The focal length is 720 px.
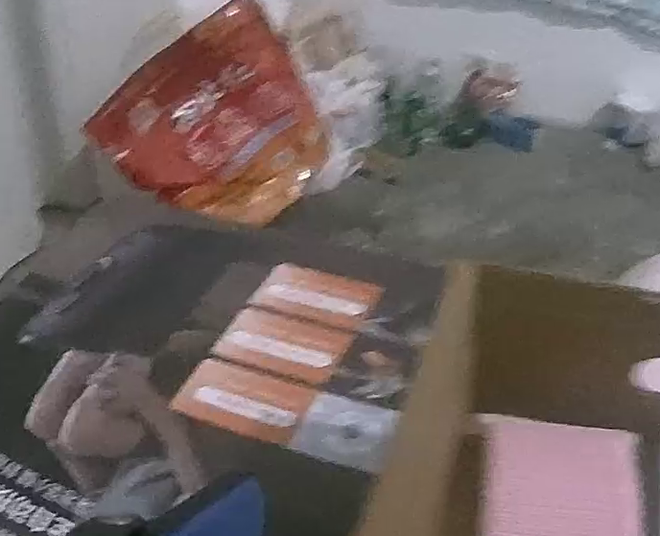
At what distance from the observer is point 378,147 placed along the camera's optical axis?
1669 mm

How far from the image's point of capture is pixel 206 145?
1.340 meters

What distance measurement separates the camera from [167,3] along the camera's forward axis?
1.230m

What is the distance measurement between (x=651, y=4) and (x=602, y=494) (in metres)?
1.517

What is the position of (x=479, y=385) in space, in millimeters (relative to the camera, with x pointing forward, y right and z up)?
(397, 84, -67)

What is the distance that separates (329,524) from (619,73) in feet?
5.066

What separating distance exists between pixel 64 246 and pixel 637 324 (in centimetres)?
55.5

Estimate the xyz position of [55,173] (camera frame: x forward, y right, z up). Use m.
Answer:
(1.471, -0.604, 0.207)

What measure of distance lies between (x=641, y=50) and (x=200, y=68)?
1.049 m

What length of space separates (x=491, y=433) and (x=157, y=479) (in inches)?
9.21

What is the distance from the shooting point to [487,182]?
61.15 inches

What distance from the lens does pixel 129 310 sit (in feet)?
1.998

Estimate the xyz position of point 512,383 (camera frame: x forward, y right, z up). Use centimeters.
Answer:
(39.0, 10.2, -6.5)

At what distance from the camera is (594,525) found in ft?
1.059

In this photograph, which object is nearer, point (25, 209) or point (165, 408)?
point (165, 408)

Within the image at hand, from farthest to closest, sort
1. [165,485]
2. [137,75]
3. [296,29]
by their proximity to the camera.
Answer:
[296,29] > [137,75] > [165,485]

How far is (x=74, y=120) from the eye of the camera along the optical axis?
55.89 inches

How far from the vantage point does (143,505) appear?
1.474ft

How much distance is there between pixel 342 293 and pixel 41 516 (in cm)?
30.4

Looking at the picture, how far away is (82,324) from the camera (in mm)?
599

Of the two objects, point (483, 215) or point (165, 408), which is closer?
point (165, 408)

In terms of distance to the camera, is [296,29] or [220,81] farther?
[296,29]

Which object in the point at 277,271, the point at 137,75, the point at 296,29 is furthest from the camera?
the point at 296,29
